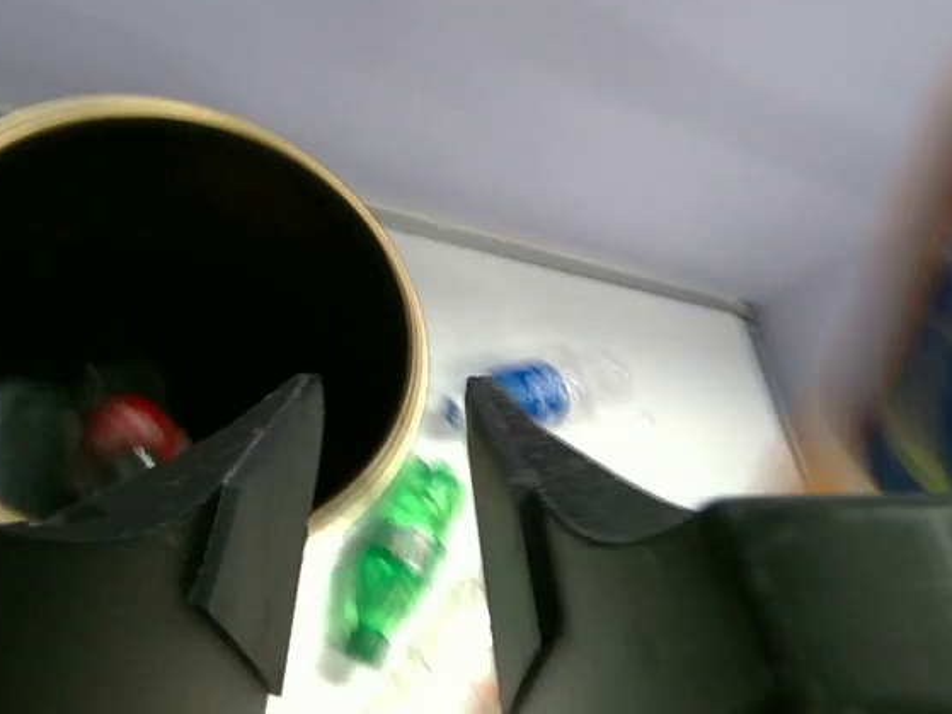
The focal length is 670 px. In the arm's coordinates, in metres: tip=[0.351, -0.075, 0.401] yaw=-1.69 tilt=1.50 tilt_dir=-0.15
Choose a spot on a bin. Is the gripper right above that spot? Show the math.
Bin: pixel (138, 305)
Going straight down, the gripper lands at: (135, 638)
Error right in the image ≈ -0.054 m
Error up in the image ≈ 0.170 m
Image right, in the arm's axes = (cos(yaw), sin(yaw)) = (cos(-1.69), sin(-1.69)) = (-0.119, -0.993)
Image up, in the arm's axes = (-sin(yaw), cos(yaw)) = (0.993, -0.119)
Move = error right × image right + error up × image up = -0.054 × (-0.119, -0.993) + 0.170 × (0.993, -0.119) = (0.175, 0.033) m
Goal = tip + move = (0.351, -0.075) + (0.175, 0.033) = (0.526, -0.042) m
Distance to move = √(0.175² + 0.033²) = 0.178 m
Lined up (within 0.02 m)? 0.178 ≥ 0.02, so no
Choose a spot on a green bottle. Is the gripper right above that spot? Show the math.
Green bottle: pixel (394, 552)
Going straight down, the gripper lands at: (135, 638)
Error right in the image ≈ 0.161 m
Error up in the image ≈ 0.063 m
Image right, in the arm's axes = (cos(yaw), sin(yaw)) = (cos(-1.69), sin(-1.69)) = (-0.119, -0.993)
Image up, in the arm's axes = (-sin(yaw), cos(yaw)) = (0.993, -0.119)
Move = error right × image right + error up × image up = 0.161 × (-0.119, -0.993) + 0.063 × (0.993, -0.119) = (0.043, -0.167) m
Goal = tip + move = (0.351, -0.075) + (0.043, -0.167) = (0.394, -0.242) m
Distance to move = √(0.043² + (-0.167)²) = 0.172 m
Lined up (within 0.02 m)? 0.172 ≥ 0.02, so no
